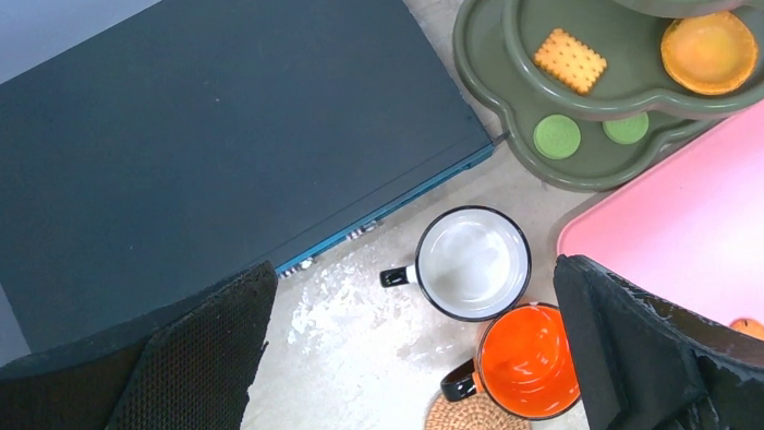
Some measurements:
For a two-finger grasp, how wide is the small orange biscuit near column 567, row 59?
Around 46 mm across.
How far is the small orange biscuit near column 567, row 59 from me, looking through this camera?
That's 334 mm.
